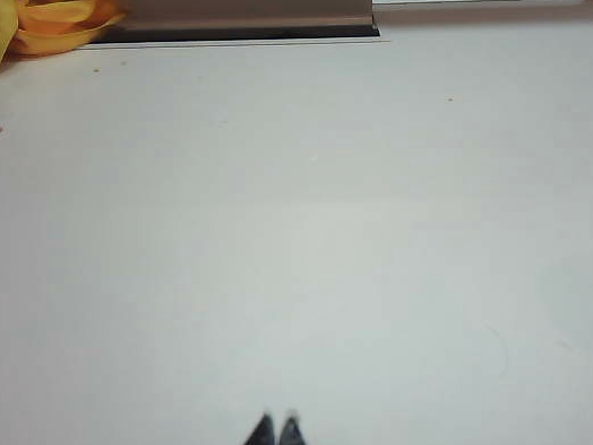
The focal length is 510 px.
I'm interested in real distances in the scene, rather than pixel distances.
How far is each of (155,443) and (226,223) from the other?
0.153 m

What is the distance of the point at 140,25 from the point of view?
691 mm

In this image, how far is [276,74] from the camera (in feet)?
1.784

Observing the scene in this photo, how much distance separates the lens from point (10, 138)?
45.2cm

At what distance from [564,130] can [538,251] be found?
167 mm

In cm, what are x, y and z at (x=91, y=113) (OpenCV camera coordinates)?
(-18.7, -9.9, 48.5)

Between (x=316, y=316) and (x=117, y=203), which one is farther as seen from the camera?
(x=117, y=203)

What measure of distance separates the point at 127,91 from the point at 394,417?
16.74 inches

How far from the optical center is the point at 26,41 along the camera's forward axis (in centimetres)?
60.0

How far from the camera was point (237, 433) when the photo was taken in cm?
22.2

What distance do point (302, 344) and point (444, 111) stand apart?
0.943 ft

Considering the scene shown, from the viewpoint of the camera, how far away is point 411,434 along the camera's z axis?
0.216 meters

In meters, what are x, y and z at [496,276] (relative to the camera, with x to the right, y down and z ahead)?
(0.114, 0.031, 0.288)

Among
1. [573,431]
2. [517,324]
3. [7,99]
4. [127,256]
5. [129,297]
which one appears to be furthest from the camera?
[7,99]

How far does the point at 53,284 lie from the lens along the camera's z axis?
0.304m

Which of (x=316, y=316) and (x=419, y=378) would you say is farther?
(x=316, y=316)

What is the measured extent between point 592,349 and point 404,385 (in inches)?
3.79

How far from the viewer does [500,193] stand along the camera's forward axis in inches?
13.88

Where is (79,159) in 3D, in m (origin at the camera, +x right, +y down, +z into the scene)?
(-0.170, -0.050, 0.419)

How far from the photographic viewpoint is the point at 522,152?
39.5 cm

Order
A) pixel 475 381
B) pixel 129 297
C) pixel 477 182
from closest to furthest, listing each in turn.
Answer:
pixel 475 381 → pixel 129 297 → pixel 477 182

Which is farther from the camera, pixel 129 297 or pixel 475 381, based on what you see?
pixel 129 297

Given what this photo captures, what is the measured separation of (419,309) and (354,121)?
0.226 meters
